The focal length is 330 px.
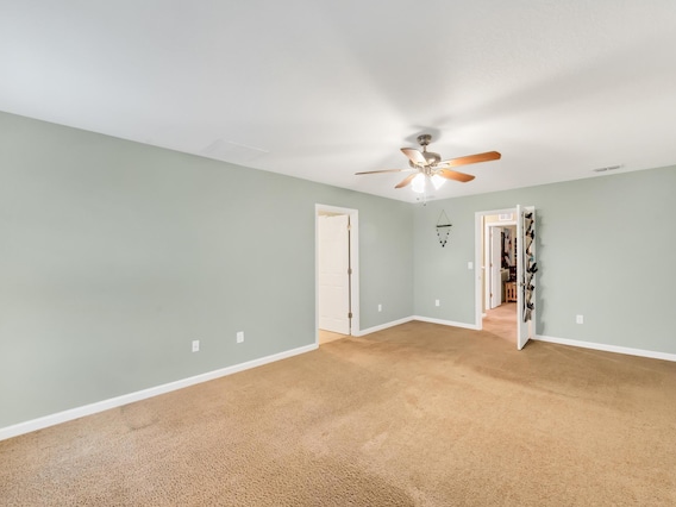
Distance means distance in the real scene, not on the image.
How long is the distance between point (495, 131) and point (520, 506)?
2732mm

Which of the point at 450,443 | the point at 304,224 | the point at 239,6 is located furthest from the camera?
the point at 304,224

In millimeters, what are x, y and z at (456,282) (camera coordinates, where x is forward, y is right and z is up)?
(5985, 2215, -544)

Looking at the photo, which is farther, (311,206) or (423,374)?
(311,206)

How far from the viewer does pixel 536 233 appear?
16.5 feet

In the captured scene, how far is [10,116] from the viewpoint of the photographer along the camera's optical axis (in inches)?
104

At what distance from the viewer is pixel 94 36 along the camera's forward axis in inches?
66.9

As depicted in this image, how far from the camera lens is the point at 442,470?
205 centimetres

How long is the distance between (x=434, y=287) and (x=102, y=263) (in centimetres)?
522

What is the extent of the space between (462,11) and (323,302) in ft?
16.2

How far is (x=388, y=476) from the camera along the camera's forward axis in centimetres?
201

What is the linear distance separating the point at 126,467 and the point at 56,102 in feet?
8.54

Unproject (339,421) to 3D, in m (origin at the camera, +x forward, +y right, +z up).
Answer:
(2.70, 0.02, -1.40)

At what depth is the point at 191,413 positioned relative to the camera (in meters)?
2.91

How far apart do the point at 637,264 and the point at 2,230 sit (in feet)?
22.2

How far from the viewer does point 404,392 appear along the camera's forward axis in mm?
3248

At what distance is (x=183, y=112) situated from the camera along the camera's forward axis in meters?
2.60

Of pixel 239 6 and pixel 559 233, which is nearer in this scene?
pixel 239 6

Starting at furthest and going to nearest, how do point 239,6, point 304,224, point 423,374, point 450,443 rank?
point 304,224, point 423,374, point 450,443, point 239,6

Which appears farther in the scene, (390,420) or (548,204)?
(548,204)

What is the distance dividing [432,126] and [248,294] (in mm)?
2787

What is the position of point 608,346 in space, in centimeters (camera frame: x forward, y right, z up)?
(440, 378, -130)

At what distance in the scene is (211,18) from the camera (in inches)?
61.4
